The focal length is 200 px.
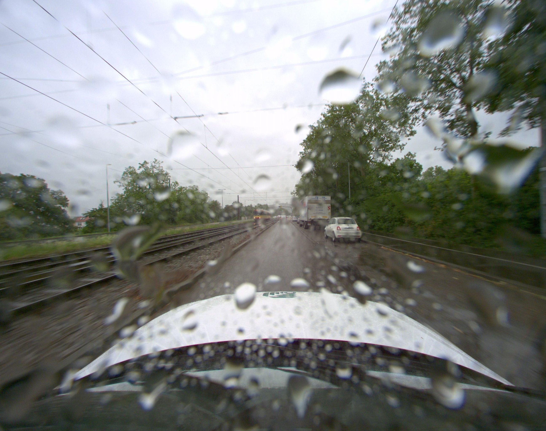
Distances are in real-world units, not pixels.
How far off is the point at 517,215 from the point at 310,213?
15.3 m

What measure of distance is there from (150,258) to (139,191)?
1601 inches

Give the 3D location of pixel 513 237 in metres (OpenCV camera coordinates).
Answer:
(9.18, 0.89, 7.91)

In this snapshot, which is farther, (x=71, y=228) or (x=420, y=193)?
(x=71, y=228)

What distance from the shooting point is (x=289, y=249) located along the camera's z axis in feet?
30.1

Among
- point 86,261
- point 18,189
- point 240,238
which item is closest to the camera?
point 86,261

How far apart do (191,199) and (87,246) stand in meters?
46.7

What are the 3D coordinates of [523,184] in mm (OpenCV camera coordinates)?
(10841, -1294, 8963)

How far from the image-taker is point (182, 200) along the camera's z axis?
5594 cm

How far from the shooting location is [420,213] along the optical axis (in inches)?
515

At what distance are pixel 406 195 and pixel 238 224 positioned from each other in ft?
104

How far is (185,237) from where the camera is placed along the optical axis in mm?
14449

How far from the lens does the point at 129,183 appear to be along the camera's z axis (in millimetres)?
37726

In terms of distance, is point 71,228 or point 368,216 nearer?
point 368,216

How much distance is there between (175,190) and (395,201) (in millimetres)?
52742

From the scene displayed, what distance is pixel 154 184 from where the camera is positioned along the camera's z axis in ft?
130

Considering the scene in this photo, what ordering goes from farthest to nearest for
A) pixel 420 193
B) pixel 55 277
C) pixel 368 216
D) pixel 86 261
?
pixel 368 216 → pixel 420 193 → pixel 86 261 → pixel 55 277

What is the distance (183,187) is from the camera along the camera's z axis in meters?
53.7

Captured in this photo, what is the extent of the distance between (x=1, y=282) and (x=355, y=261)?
1272 cm

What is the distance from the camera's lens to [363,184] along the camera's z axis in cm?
2226

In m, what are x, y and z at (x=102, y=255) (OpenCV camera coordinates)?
(-6.76, 1.59, 7.93)

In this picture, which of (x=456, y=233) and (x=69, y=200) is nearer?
(x=456, y=233)

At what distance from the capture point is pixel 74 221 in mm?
37182
